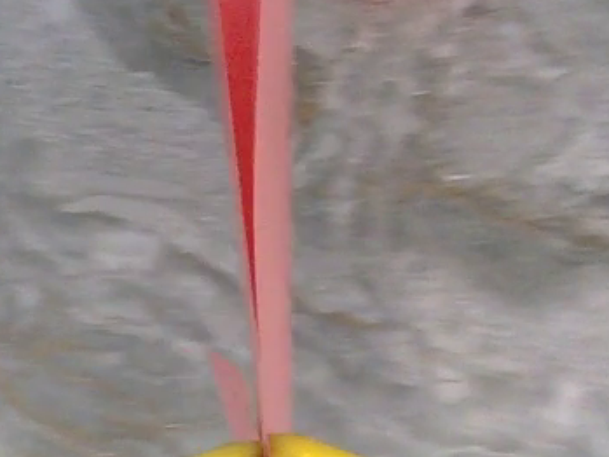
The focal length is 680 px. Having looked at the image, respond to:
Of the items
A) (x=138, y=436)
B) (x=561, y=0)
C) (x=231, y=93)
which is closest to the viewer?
(x=138, y=436)

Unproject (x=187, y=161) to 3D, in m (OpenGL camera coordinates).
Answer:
(-0.043, 0.025, -0.246)

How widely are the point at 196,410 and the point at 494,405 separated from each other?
0.357 ft

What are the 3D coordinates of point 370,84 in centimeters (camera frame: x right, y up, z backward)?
(2.5, 5.5, -26.1)

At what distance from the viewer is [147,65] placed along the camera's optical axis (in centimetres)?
24.7

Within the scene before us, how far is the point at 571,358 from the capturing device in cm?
26.2

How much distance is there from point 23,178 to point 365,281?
0.422 feet

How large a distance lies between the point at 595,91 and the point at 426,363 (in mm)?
128

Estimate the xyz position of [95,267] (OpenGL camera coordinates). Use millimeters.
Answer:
(-74, -14, -237)

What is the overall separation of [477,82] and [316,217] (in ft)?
0.27

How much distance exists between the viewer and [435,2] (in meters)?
0.27

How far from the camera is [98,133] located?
0.793ft

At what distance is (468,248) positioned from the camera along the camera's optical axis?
0.853 feet

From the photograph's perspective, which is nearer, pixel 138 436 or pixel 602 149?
pixel 138 436

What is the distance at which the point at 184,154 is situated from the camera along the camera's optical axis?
0.808 ft

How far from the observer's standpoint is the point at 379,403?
24.8 cm

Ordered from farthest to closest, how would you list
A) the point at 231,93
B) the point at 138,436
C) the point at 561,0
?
1. the point at 561,0
2. the point at 231,93
3. the point at 138,436

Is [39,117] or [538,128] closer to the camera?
[39,117]

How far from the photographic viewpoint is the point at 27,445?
0.745 ft

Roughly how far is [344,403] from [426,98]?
11.8 centimetres

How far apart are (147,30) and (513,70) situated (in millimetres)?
142

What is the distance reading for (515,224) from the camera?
264 millimetres

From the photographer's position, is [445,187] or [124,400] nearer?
[124,400]
